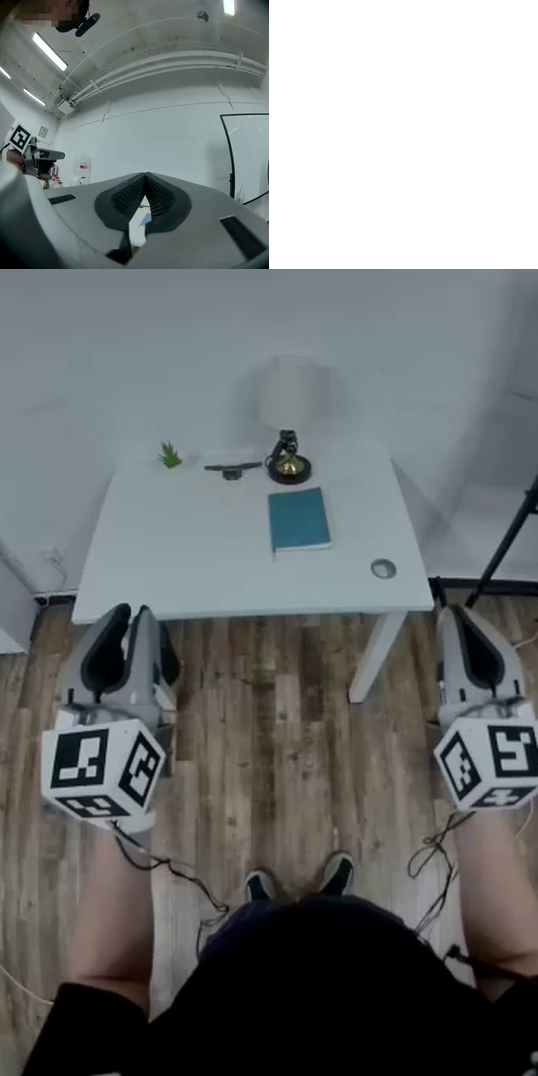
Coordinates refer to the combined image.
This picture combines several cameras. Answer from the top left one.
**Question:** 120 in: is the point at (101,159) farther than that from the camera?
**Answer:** No.

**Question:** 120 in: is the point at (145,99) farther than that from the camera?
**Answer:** No.

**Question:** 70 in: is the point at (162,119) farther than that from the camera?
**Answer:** No.

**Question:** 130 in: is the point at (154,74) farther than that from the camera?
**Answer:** No.

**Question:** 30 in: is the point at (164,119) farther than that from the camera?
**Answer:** Yes.

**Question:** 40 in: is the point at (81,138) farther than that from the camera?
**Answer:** Yes.

